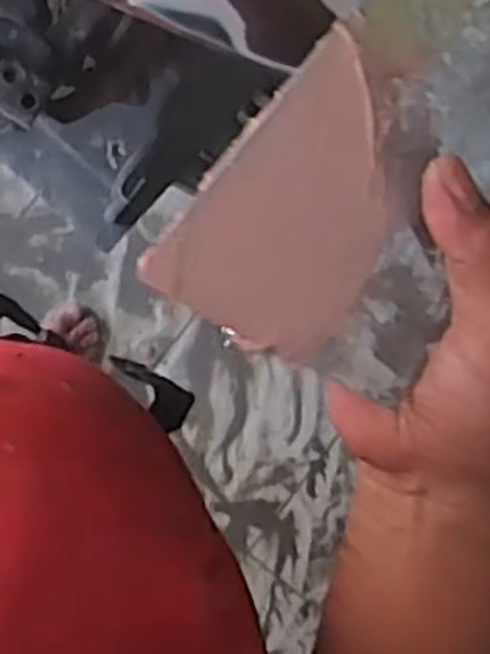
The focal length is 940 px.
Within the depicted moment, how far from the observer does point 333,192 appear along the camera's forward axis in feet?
0.976

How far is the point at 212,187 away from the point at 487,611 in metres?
0.199

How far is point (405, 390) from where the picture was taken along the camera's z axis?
32.1cm

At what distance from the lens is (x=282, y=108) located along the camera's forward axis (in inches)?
11.27

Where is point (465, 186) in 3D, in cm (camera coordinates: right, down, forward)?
(6.8, -4.4, 29.2)

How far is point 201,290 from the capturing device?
29.5 centimetres

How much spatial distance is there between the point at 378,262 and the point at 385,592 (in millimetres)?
138

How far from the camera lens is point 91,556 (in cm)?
32.1

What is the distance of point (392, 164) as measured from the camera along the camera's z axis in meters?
0.298

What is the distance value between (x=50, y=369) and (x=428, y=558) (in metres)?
0.174

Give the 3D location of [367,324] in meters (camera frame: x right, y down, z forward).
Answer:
(0.040, -0.001, 0.313)

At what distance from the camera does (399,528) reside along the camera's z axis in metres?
0.366

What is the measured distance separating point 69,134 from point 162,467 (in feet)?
1.728

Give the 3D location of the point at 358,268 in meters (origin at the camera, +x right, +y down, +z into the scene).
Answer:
(0.037, -0.019, 0.307)

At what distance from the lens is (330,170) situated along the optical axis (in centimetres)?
29.6

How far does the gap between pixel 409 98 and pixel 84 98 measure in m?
0.338

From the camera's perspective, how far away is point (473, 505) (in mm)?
346
